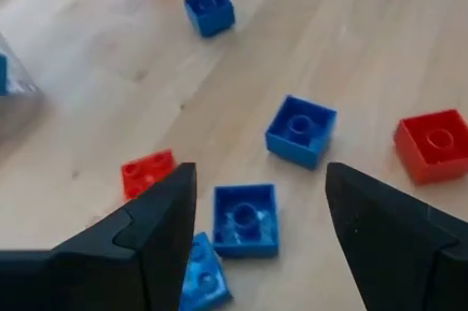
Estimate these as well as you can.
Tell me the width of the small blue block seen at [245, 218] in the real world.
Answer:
3.2 cm
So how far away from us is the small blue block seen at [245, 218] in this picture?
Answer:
18.0 cm
